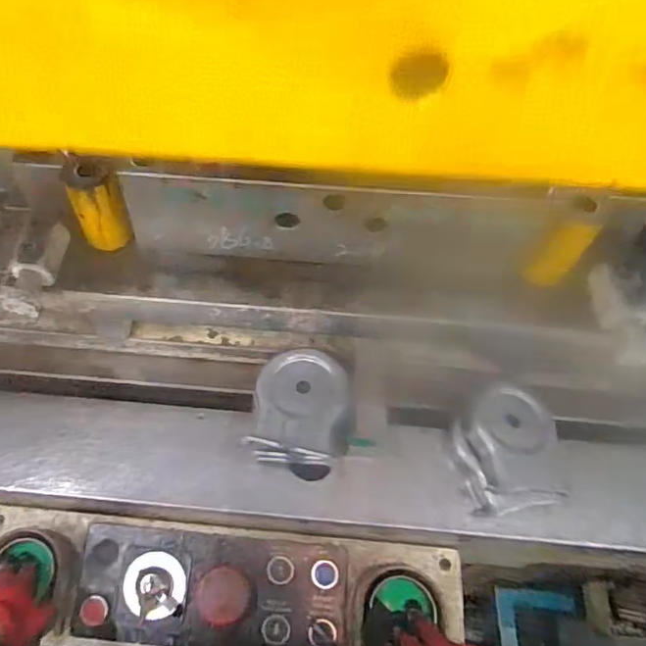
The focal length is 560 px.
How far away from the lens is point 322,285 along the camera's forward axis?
61.5 centimetres

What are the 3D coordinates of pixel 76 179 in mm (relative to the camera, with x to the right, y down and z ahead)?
(-242, -140, 526)

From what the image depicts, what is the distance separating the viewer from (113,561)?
621 millimetres

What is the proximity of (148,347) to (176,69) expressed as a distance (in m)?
0.496

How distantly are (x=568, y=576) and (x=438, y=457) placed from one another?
49.3 centimetres

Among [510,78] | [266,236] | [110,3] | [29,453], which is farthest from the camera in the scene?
[29,453]

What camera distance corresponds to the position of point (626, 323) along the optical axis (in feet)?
1.975

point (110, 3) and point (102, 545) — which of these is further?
point (102, 545)

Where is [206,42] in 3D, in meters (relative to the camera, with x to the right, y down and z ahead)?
(-0.046, -0.108, 0.214)

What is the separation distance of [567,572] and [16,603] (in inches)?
33.56

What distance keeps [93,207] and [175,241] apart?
0.091 m

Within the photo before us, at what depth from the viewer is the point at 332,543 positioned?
0.659 metres

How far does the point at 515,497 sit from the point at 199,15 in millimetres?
557

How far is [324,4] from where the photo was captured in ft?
0.682

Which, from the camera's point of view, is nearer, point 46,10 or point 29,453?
point 46,10

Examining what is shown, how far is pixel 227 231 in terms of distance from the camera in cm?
54.3

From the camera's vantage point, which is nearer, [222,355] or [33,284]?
[33,284]

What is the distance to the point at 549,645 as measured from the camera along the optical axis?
61.93 inches

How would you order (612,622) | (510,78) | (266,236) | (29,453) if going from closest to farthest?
(510,78) < (266,236) < (29,453) < (612,622)

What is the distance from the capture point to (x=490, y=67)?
0.739ft

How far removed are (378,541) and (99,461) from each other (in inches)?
13.28

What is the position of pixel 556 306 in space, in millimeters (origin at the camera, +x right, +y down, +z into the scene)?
(244, -18, 644)

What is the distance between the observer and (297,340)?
0.677m
